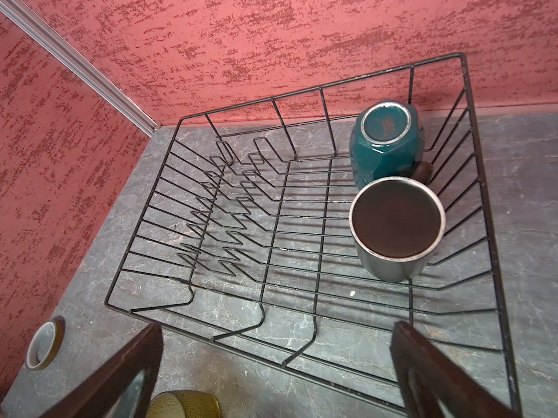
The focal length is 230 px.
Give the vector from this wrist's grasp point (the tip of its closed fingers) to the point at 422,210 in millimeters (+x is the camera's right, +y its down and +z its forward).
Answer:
(133, -47, 120)

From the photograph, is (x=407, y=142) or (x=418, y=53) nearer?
(x=407, y=142)

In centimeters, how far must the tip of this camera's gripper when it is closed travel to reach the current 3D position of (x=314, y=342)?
25.5

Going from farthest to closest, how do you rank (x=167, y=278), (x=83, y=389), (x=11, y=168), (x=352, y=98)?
(x=11, y=168)
(x=167, y=278)
(x=352, y=98)
(x=83, y=389)

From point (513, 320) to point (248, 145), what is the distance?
1.574ft

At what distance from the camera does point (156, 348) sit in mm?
93

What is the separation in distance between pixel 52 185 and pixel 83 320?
1.065 ft

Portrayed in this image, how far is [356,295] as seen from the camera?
319mm

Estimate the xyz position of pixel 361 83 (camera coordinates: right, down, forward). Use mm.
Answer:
(136, -198, 393)

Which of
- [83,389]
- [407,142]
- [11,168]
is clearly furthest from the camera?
[11,168]

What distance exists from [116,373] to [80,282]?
66.8 cm

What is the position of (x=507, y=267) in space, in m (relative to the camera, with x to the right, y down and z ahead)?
(0.255, 0.061, 0.272)

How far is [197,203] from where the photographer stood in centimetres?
51.4

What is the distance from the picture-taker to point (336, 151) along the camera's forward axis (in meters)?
0.416

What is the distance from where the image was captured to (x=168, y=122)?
0.729m

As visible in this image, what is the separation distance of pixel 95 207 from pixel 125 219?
156 mm

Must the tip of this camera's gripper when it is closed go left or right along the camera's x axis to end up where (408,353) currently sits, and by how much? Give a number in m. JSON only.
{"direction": "right", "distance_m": 0.047}

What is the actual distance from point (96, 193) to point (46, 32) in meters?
0.366

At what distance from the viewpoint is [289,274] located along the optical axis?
0.365 m

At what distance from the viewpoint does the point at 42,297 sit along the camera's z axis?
58.9 centimetres

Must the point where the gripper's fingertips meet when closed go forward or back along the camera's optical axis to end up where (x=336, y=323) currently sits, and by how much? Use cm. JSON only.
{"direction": "forward", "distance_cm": 22.0}

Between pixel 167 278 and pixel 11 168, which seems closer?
pixel 167 278

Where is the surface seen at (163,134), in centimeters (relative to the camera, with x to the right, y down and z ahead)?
(-34.6, -20.8, 69.1)

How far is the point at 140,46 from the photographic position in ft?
1.561

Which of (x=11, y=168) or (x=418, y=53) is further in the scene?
(x=11, y=168)

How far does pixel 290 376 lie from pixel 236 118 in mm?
509

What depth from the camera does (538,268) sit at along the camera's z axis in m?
0.262
